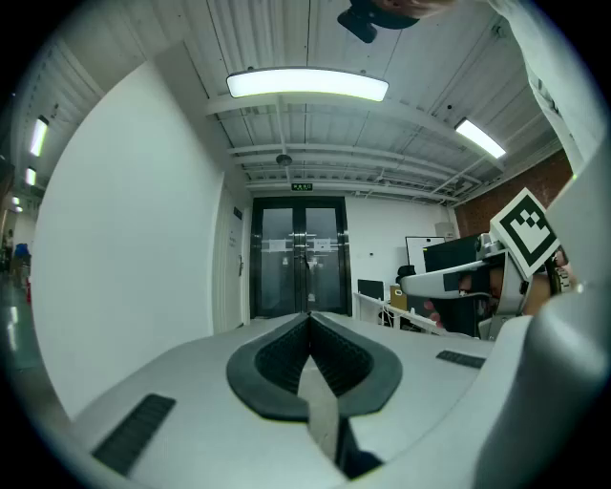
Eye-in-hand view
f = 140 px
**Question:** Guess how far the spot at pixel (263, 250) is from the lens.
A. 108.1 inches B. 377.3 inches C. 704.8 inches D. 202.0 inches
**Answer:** A.

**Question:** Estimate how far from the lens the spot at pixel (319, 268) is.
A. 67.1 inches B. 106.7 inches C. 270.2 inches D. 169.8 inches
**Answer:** B.

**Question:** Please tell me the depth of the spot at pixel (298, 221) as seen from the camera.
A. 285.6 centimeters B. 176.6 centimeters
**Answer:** A.

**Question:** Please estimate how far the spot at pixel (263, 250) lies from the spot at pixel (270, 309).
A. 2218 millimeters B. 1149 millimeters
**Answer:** B.

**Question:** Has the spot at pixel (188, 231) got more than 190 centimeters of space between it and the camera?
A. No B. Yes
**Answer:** A.

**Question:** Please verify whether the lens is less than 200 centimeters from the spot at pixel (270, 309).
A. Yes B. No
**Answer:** B.

